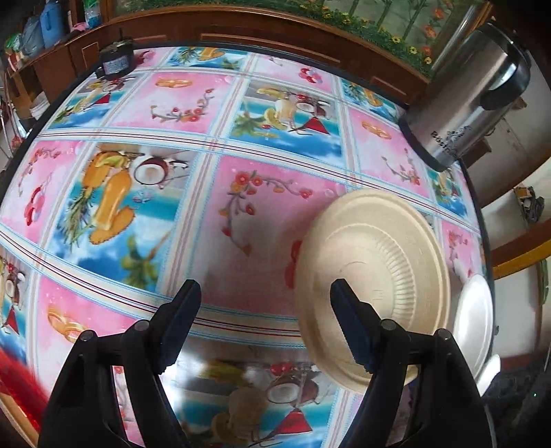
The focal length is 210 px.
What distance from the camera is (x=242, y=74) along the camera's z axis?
244 millimetres

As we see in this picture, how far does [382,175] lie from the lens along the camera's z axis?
21.8cm

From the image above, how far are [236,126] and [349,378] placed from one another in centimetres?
23.2

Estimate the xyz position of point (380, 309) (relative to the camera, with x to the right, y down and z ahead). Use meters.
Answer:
(0.101, 0.074, 0.156)

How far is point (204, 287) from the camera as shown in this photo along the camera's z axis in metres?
0.14

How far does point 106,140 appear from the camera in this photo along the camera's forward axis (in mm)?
167

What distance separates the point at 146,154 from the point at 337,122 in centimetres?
22.5

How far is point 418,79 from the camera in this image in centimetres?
68.2

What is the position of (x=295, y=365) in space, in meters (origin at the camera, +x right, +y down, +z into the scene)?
(0.022, 0.101, 0.129)

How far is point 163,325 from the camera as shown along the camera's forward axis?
72 mm

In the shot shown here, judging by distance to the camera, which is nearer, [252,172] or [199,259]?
[199,259]

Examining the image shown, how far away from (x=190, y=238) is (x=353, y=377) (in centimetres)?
14.5

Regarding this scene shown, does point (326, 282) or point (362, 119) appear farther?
point (362, 119)

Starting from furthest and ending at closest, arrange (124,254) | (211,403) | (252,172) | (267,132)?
(267,132), (252,172), (124,254), (211,403)

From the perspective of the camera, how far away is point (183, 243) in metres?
0.15

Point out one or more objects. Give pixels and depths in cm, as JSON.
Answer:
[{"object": "beige plate", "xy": [375, 276], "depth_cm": 16.6}, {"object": "table", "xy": [214, 221], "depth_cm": 15.9}]

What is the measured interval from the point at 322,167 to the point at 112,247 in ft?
0.67

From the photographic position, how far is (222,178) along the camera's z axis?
0.17 metres
